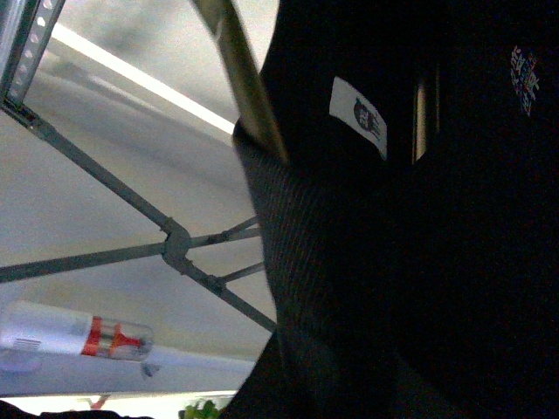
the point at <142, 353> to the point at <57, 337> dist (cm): 20.6
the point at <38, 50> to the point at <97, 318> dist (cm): 62.7
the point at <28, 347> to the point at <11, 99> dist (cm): 61.6
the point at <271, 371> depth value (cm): 6.5
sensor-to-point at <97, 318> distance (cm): 82.2
